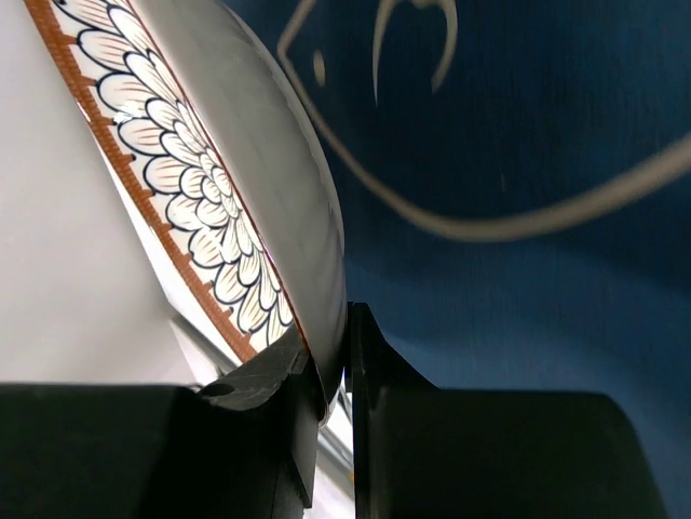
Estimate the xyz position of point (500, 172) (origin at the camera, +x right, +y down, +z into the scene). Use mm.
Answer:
(48, -28, 140)

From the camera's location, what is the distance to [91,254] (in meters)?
0.662

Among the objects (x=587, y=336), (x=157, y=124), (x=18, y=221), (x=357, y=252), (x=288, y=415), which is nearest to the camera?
(x=288, y=415)

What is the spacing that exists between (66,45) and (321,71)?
0.319 ft

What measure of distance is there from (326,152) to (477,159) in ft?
0.278

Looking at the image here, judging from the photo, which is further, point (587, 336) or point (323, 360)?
point (587, 336)

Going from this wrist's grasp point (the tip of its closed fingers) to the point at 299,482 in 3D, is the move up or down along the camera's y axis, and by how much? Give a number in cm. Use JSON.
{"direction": "down", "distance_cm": 3.0}

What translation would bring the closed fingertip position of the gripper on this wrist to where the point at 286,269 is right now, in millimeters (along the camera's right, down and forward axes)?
(-10, -16, -53)

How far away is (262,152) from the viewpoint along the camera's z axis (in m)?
0.088

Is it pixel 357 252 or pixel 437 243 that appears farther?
pixel 357 252

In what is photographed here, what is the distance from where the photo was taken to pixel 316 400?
115mm

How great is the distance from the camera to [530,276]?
148 mm

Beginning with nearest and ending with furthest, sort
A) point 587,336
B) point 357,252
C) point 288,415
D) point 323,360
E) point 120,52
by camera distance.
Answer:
1. point 288,415
2. point 323,360
3. point 587,336
4. point 120,52
5. point 357,252

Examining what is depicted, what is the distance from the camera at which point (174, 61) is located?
0.261ft

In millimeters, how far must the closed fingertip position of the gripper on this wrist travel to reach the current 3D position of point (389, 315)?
82

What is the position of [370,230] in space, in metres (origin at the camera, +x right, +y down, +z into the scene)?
(0.008, -0.012, 0.206)

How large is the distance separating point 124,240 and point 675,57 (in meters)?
0.743

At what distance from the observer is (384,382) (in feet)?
0.258

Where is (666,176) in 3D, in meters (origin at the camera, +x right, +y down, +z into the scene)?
(0.079, -0.020, 0.106)

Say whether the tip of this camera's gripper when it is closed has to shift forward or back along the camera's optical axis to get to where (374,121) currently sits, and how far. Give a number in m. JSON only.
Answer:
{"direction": "forward", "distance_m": 0.023}

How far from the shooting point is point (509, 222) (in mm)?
146

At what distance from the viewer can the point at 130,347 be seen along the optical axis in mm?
742

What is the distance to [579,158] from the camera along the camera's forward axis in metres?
0.119

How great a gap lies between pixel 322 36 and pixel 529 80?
9.2cm

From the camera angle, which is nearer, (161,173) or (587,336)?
(587,336)

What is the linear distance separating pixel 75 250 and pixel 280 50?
0.604 m

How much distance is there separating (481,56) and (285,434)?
11.8cm
